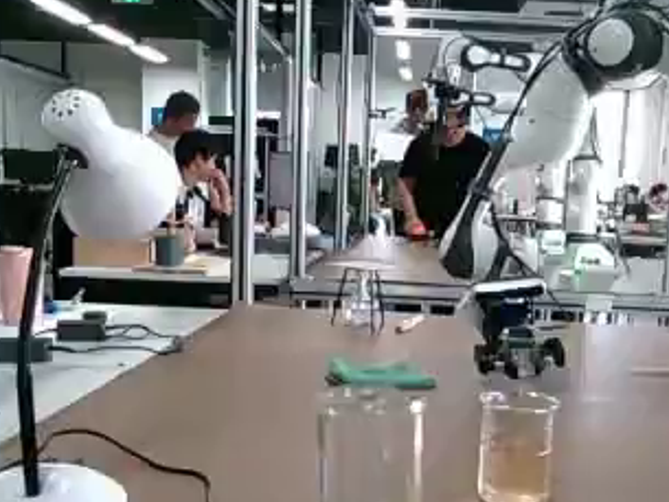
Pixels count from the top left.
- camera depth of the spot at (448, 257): 1390 mm
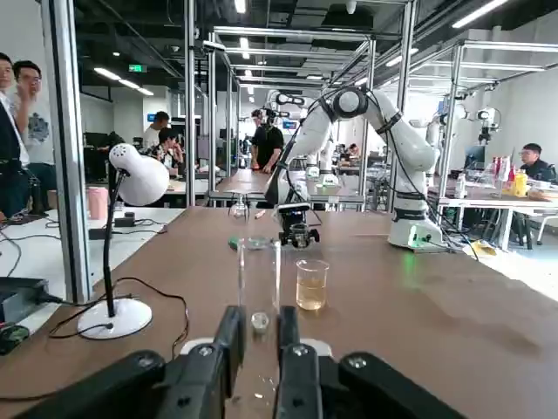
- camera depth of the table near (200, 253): 1149 mm
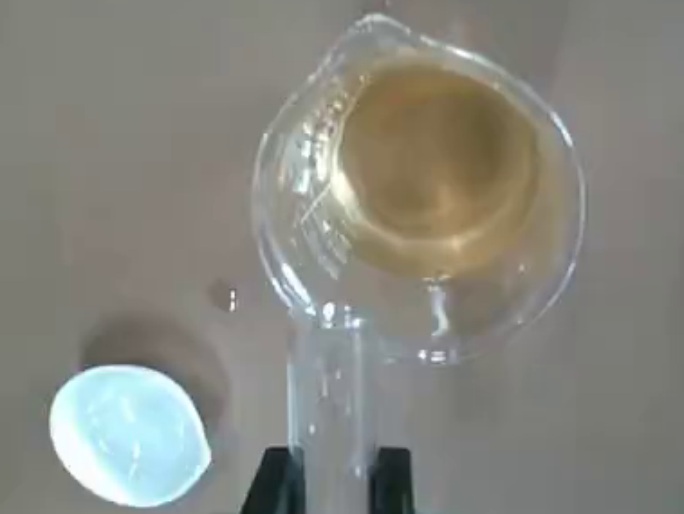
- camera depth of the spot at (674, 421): 277 mm
